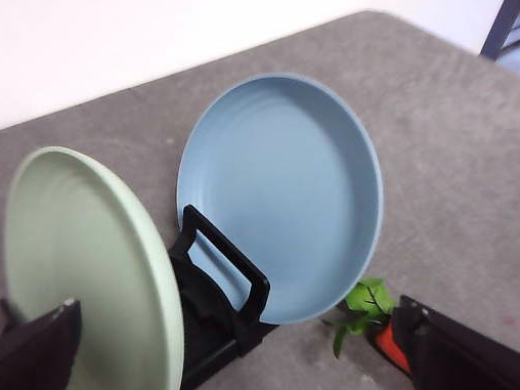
1. Would a 0.2 m advance of the TCP along its approach vector fall short of the blue plate located at (278, 167)? Reply YES or NO.
YES
2. Is the green plate located at (83, 240) sitting left or right of the fingertips? Tell me briefly.
For the green plate located at (83, 240), it's left.
3. Range to the green plate located at (83, 240), in m? A rough figure will do. Tell me briefly.
Roughly 0.30 m.
4. gripper to the blue plate located at (278, 167): go left or go right? Tell me briefly.
right
